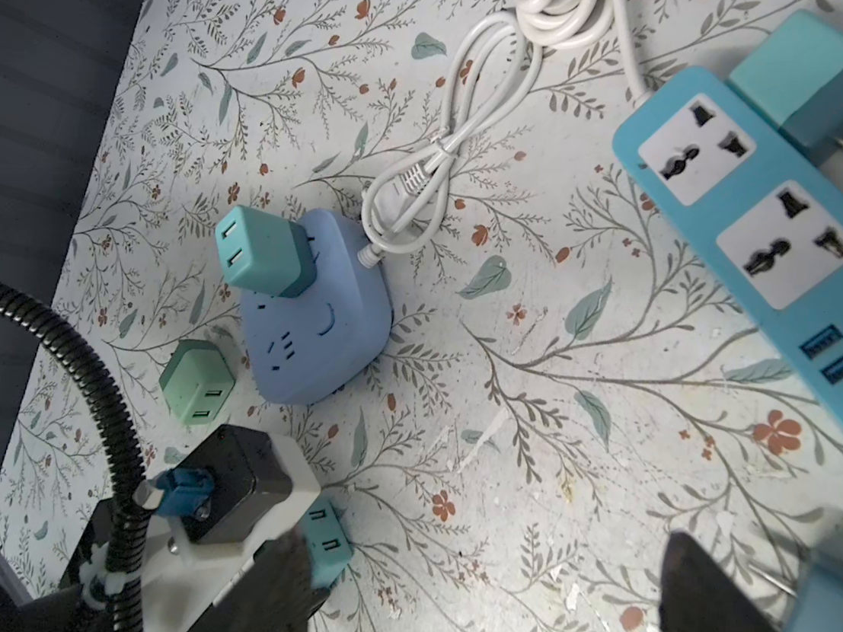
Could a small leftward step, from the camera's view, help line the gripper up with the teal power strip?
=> No
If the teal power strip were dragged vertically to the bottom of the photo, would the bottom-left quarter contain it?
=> No
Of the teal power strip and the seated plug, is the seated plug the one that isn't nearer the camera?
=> Yes
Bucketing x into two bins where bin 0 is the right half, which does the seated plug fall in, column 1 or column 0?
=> Column 1
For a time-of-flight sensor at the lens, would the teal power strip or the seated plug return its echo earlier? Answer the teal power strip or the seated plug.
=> The teal power strip
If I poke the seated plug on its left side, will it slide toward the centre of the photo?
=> Yes
